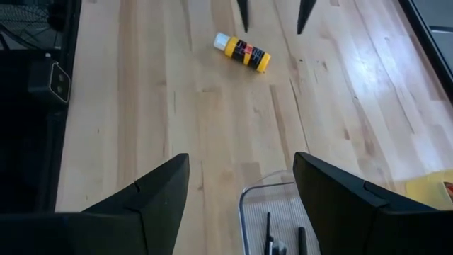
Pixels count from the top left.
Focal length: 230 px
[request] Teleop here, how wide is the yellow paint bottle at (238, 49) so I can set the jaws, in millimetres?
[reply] About 32 millimetres
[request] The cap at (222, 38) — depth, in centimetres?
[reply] About 39.9 centimetres
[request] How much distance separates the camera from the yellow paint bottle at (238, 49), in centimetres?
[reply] About 39.4 centimetres
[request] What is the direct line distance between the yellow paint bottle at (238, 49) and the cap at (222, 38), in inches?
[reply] About 1.3 inches
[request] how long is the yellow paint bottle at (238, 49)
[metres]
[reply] About 0.100 metres
